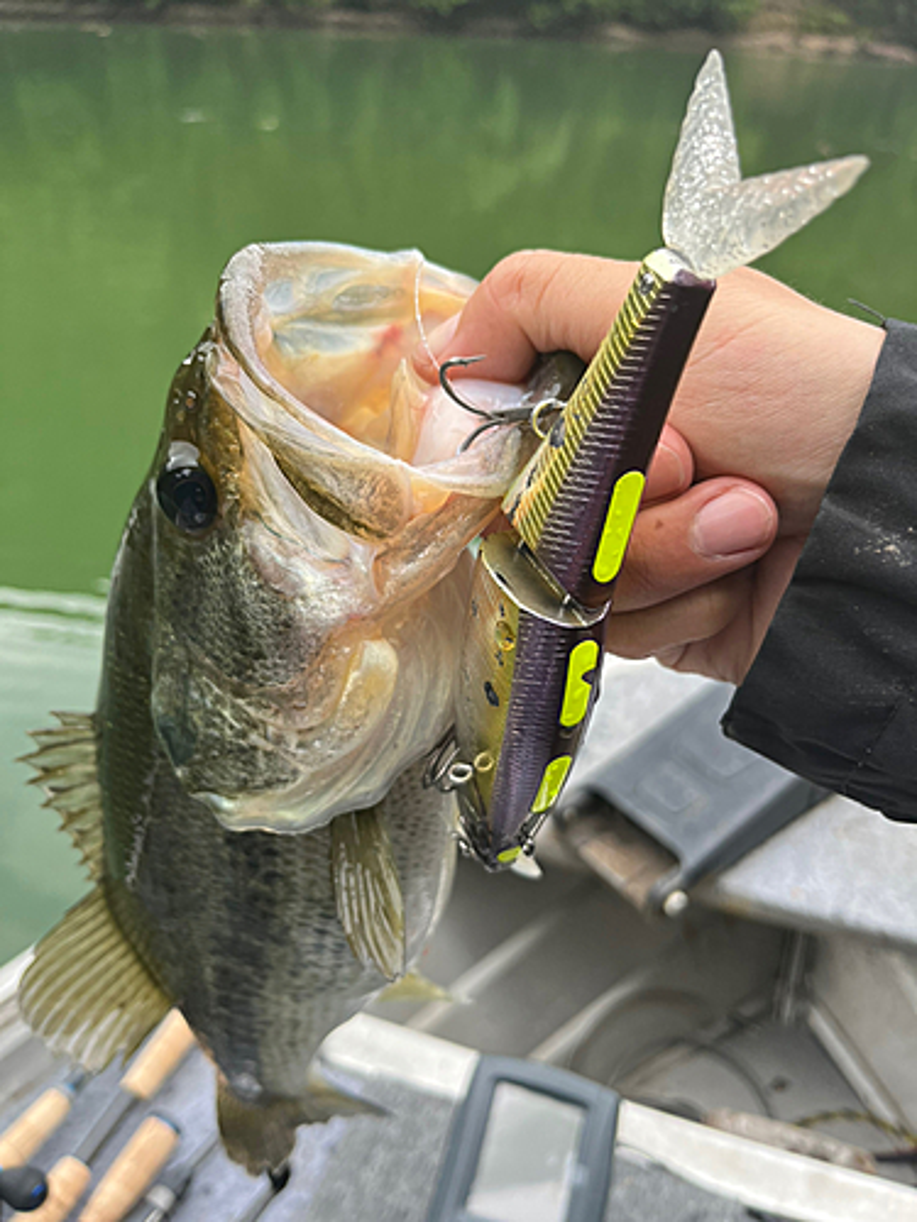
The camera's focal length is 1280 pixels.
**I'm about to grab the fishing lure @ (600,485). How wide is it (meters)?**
approx. 0.024 m

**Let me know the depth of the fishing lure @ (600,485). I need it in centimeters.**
approx. 26.4 cm

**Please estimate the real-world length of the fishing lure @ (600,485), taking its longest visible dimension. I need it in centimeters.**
approx. 18.0 cm

